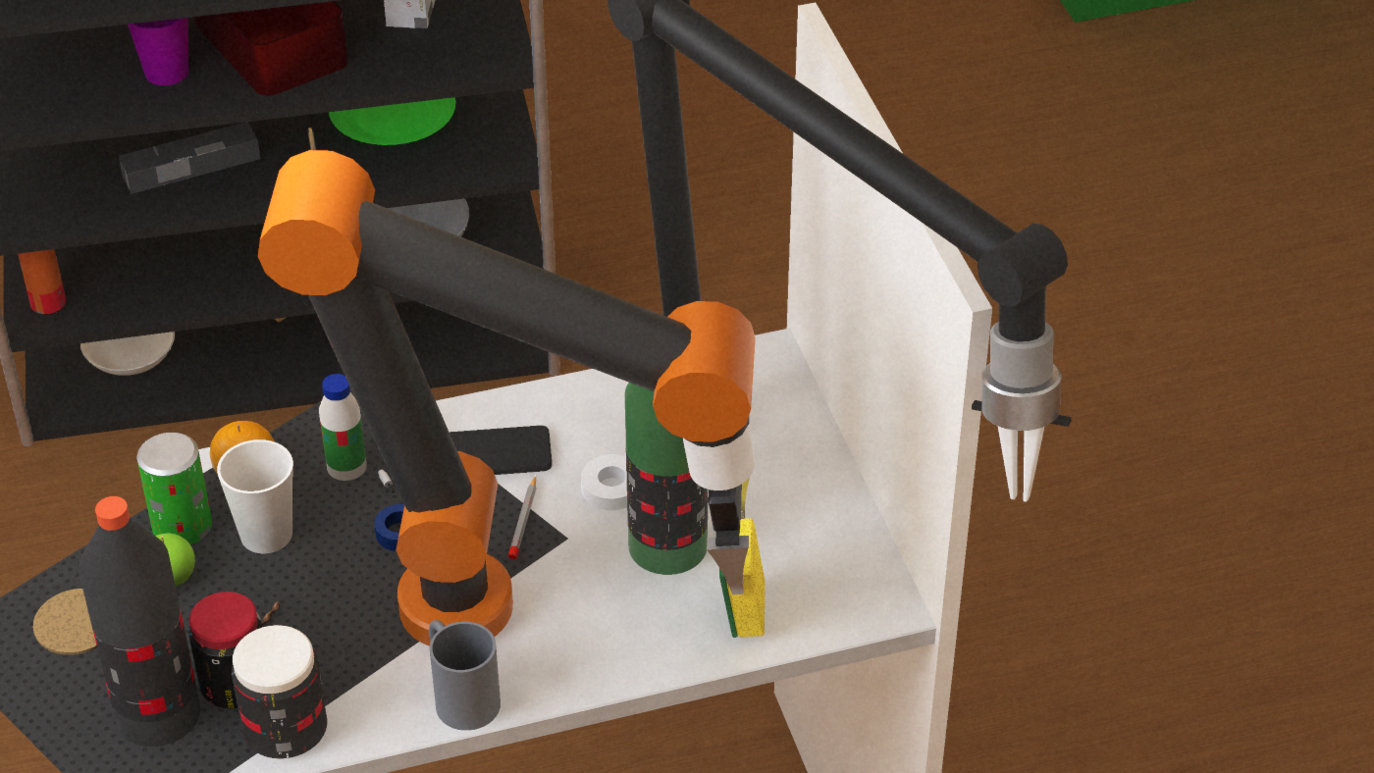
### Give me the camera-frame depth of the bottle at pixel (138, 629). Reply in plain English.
The z-distance from the camera to the bottle at pixel (138, 629) is 2.50 meters.

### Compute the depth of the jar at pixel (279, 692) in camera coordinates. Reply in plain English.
The camera is separated from the jar at pixel (279, 692) by 2.54 meters.

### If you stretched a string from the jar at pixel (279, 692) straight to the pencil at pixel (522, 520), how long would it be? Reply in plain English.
As the crow flies, the jar at pixel (279, 692) to the pencil at pixel (522, 520) is 0.41 meters.

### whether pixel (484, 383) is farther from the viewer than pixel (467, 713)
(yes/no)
Yes.

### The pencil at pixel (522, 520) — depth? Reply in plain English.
In camera coordinates, the pencil at pixel (522, 520) has a depth of 2.85 meters.

